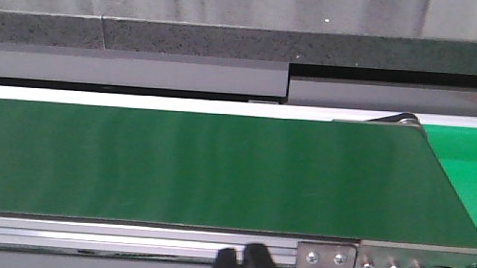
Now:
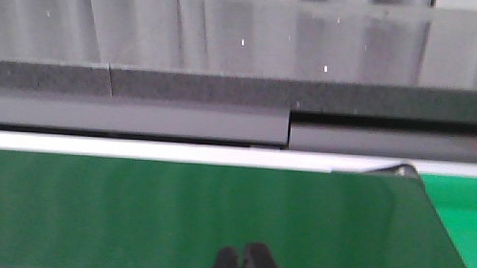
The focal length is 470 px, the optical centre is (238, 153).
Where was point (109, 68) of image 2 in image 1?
[102, 19]
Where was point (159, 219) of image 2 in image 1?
[156, 166]
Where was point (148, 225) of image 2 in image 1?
[145, 172]
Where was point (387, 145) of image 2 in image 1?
[388, 99]
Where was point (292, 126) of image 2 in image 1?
[292, 80]
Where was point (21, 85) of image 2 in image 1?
[13, 37]
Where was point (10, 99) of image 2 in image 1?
[2, 52]
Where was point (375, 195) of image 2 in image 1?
[376, 143]
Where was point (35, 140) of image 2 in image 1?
[30, 94]
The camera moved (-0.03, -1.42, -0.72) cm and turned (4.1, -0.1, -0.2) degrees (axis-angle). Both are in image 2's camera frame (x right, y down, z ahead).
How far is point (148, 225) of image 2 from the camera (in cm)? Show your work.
Match in image 1: (145, 172)
Lens distortion: small
Corrected for the turn = (145, 172) rotated by (-4.1, 0.1, 0.2) degrees = (145, 206)
Parallax in y = 206 - 225 = -19 px
Pixels from centre = 206 - 153 = 53 px
Depth = (focal length * move down - pixels from centre * move ahead) / parallax = (470 * (-1.42) - 53 * (-0.72)) / (-19) = (-667.4 - (-38.16)) / (-19) = -629.24 / (-19) = 33.1 cm
